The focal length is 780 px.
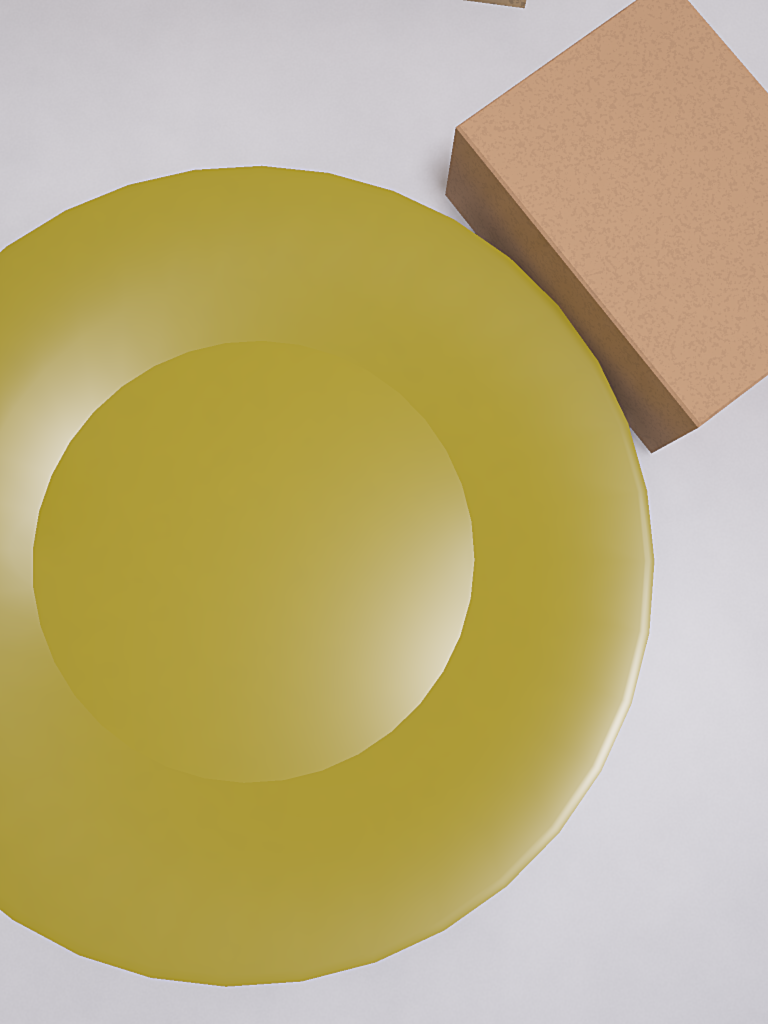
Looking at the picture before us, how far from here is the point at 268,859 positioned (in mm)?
225

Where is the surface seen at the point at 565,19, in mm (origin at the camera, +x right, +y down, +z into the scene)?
(62, -169, 267)

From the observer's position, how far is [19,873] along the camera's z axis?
0.715 ft

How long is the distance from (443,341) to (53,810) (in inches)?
7.14

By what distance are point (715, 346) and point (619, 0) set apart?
5.58 inches

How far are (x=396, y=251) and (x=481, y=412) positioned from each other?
5.6 centimetres

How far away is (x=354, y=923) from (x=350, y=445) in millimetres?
139

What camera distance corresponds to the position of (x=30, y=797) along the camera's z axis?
0.738ft

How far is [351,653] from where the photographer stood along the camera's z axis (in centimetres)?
23.8

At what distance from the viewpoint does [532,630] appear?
0.232 meters

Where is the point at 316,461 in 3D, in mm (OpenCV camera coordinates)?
(-21, -16, 245)

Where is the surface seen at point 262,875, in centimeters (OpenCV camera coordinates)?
(-3.5, 10.4, 22.3)

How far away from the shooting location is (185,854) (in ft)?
0.737

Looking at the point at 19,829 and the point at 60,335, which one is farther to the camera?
the point at 60,335

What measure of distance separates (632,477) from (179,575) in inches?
5.53

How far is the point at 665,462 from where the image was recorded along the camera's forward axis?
24.9cm

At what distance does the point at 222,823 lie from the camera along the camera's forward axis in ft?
0.750

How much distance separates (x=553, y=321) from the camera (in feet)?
0.771

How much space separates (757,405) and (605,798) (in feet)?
0.439
